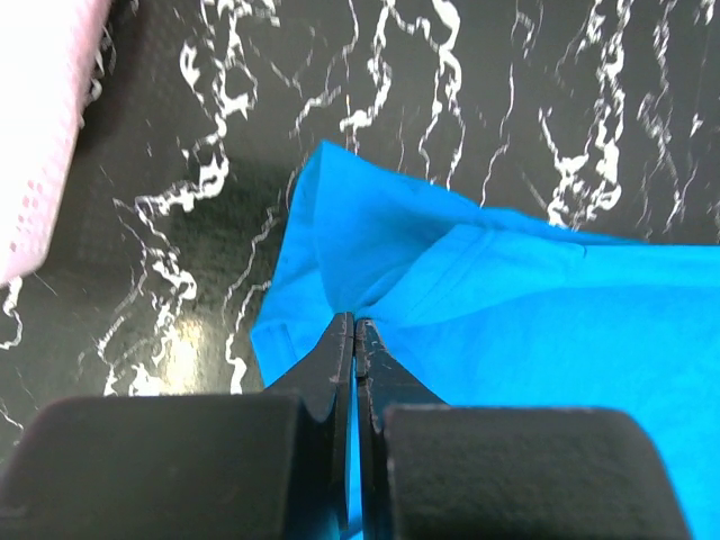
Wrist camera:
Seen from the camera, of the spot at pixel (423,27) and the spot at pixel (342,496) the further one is the spot at pixel (423,27).
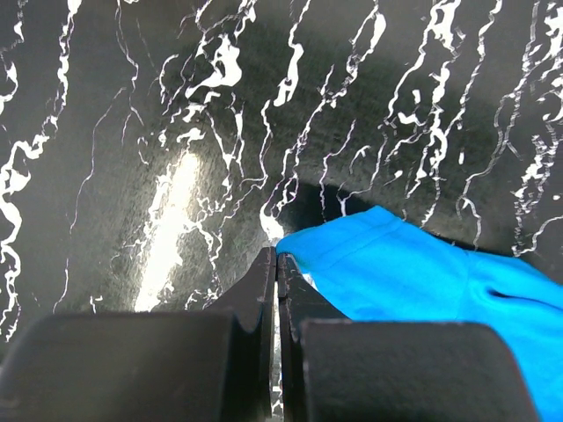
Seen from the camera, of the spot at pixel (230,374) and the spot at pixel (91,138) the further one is the spot at pixel (91,138).
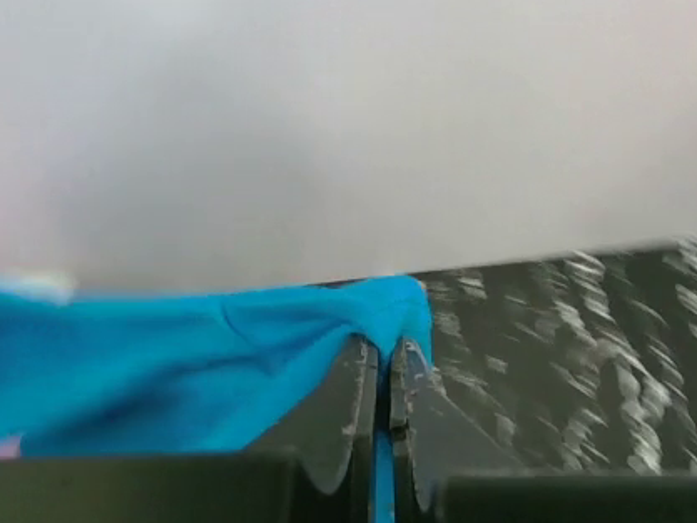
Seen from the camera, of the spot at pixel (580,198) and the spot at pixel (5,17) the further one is the spot at pixel (580,198).
